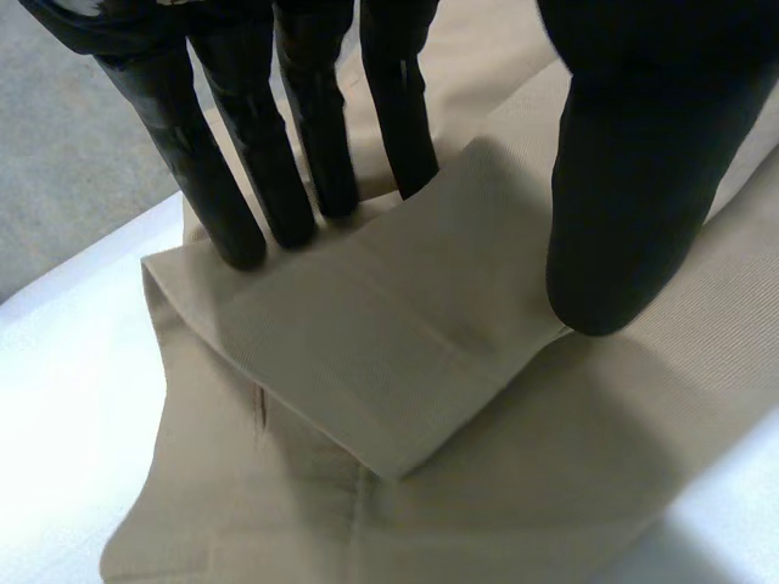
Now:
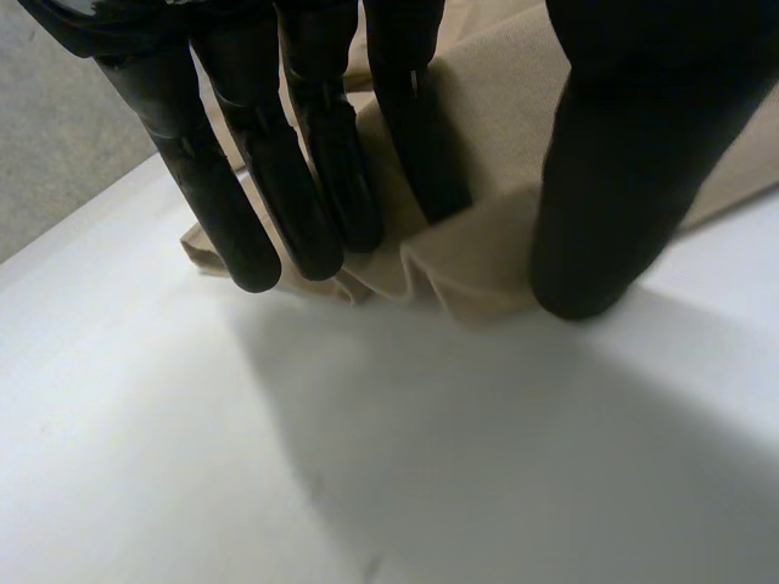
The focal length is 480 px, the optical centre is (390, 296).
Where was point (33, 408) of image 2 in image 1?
[95, 391]
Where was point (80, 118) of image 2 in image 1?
[150, 140]
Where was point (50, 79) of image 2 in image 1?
[129, 107]
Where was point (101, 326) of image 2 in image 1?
[148, 334]
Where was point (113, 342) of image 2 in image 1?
[155, 349]
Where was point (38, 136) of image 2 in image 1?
[114, 153]
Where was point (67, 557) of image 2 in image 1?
[112, 497]
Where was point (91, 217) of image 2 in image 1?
[150, 227]
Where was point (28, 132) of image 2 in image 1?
[107, 149]
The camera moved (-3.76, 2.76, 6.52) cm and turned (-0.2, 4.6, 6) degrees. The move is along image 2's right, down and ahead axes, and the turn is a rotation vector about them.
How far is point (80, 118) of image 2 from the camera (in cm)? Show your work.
Match in image 1: (150, 140)
Lens distortion: small
With the camera's turn undone = (150, 140) rotated by (0.2, -4.6, -6) degrees = (83, 160)
Disparity in y = 160 - 118 = 42 px
Pixels from centre = 160 - 296 = -136 px
Depth = (focal length · move down - pixels from centre · move ahead) / disparity = (480 · 2.76 - (-136) · 6.52) / 42 = (1324.8 - (-886.72)) / 42 = 2211.52 / 42 = 52.7 cm
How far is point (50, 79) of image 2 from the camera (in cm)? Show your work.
Match in image 1: (129, 107)
Lens distortion: small
With the camera's turn undone = (129, 107) rotated by (0.2, -4.6, -6) degrees = (56, 127)
Disparity in y = 127 - 79 = 48 px
Pixels from centre = 127 - 296 = -169 px
Depth = (focal length · move down - pixels from centre · move ahead) / disparity = (480 · 2.76 - (-169) · 6.52) / 48 = (1324.8 - (-1101.88)) / 48 = 2426.68 / 48 = 50.6 cm
